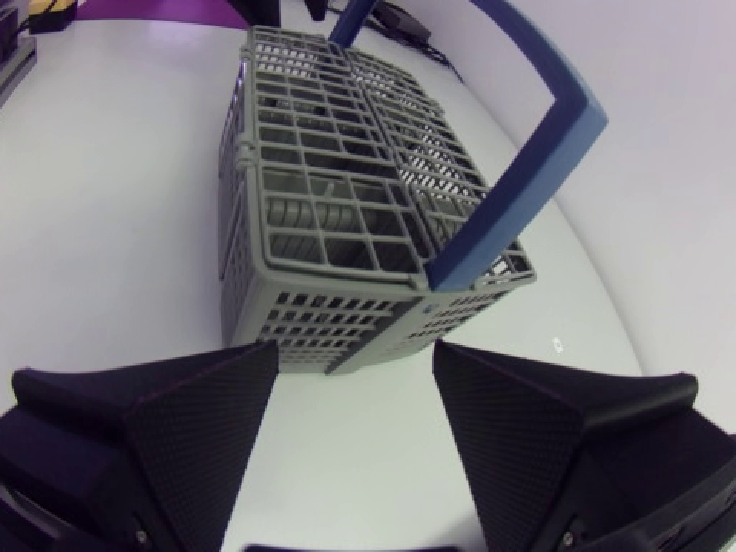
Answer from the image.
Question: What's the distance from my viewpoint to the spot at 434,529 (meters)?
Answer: 0.19 m.

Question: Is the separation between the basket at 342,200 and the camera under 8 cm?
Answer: No.

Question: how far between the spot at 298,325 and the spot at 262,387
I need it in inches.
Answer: 2 in.

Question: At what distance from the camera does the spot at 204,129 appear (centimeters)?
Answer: 29 cm.

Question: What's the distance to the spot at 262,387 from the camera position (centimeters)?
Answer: 10 cm.

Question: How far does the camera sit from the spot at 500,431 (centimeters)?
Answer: 7 cm.

